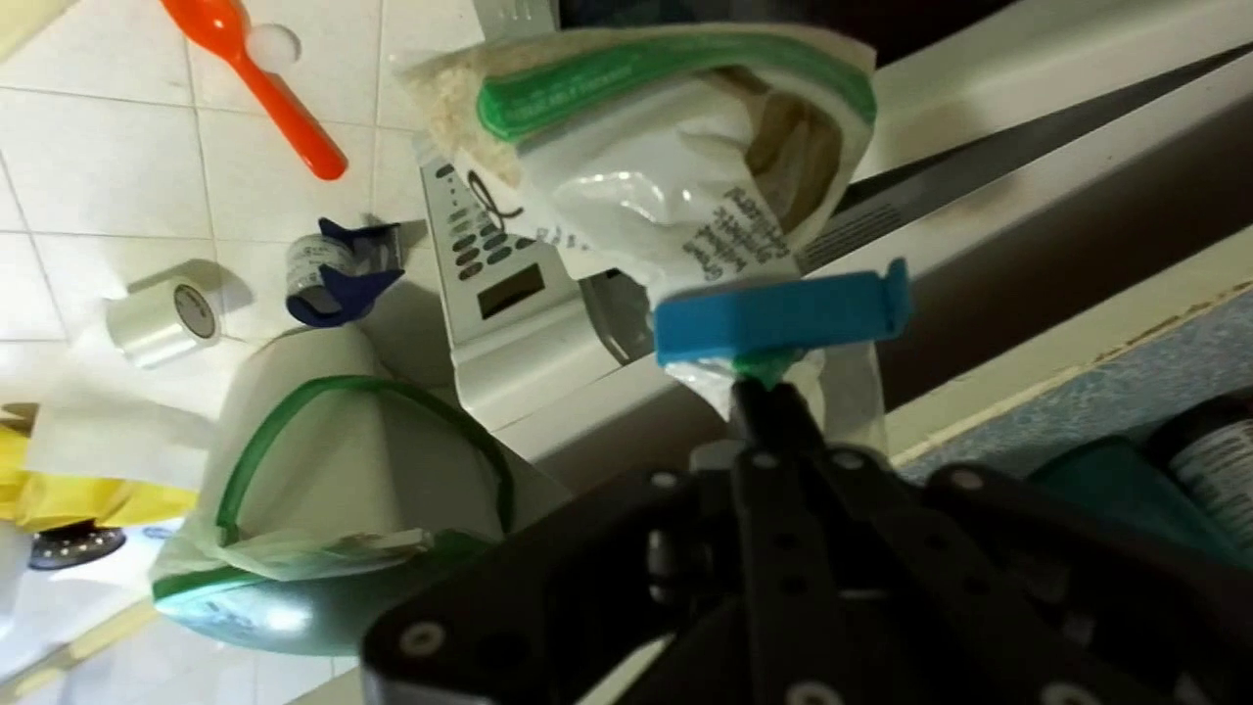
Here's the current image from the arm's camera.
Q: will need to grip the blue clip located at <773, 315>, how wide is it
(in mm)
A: 15 millimetres
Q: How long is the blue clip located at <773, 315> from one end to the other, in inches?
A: 2.1 inches
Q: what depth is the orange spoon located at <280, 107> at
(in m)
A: 0.466 metres
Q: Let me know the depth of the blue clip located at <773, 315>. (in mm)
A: 153 millimetres
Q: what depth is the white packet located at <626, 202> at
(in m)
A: 0.151 metres
